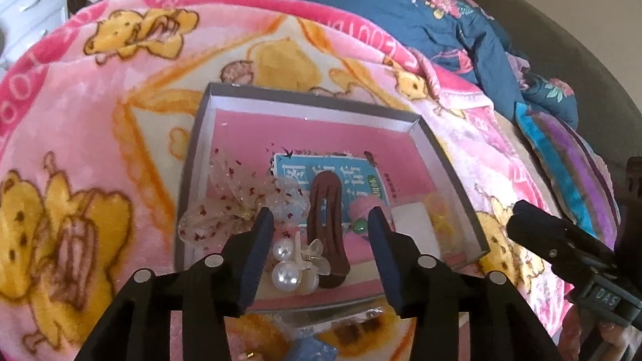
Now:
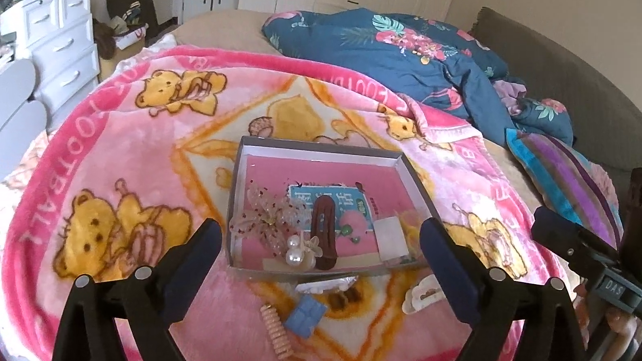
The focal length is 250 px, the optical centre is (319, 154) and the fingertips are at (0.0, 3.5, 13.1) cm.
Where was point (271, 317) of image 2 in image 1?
out of view
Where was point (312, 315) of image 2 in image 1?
out of view
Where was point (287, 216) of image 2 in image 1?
[273, 207]
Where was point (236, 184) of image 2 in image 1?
[195, 153]
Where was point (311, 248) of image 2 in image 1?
[312, 260]
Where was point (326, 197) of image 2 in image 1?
[328, 173]
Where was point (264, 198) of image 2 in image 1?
[236, 179]
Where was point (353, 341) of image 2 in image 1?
out of view
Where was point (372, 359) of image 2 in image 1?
out of view
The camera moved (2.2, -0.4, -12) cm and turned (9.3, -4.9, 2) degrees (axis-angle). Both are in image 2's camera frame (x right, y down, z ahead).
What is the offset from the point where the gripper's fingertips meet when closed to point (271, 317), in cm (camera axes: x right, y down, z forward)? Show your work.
In image 1: out of view, so can't triangulate
Estimated depth ≈ 21.6 cm
Right of the camera ≈ -5.0 cm
Down from the camera ≈ 17.0 cm
Offset = (right, down, depth) − fingertips = (-5.0, 17.0, 21.6) − (0.0, 3.5, 13.1) = (-5.0, 13.5, 8.5) cm
Between the fingers? no
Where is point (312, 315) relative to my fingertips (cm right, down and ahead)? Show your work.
In image 1: out of view, so can't triangulate
Estimated depth ≈ 21.9 cm
Right of the camera ≈ -0.7 cm
Down from the camera ≈ 16.8 cm
Offset = (right, down, depth) − fingertips = (-0.7, 16.8, 21.9) − (0.0, 3.5, 13.1) = (-0.7, 13.3, 8.8) cm
Between the fingers? no
